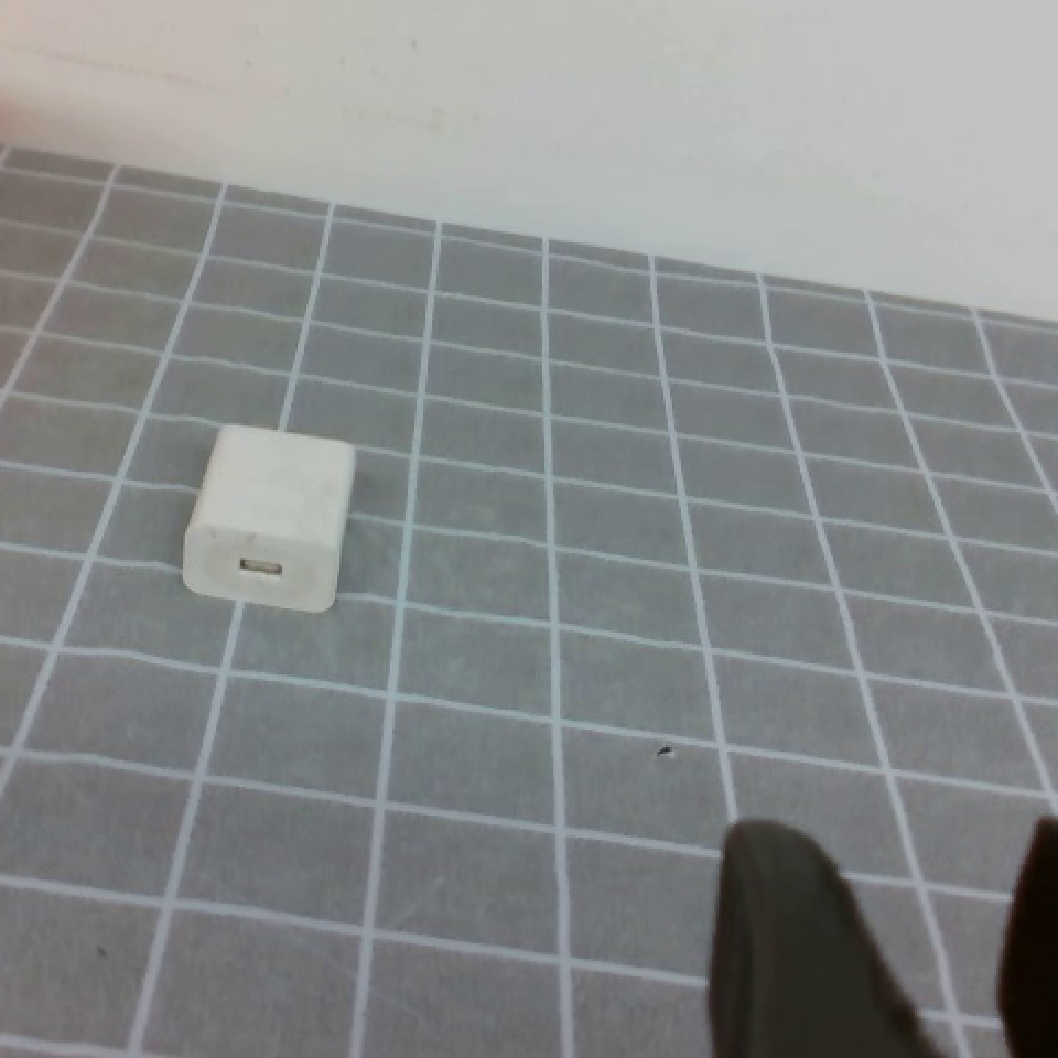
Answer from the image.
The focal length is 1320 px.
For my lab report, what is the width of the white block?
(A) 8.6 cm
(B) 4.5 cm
B
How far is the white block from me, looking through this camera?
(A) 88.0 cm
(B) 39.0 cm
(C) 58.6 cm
B
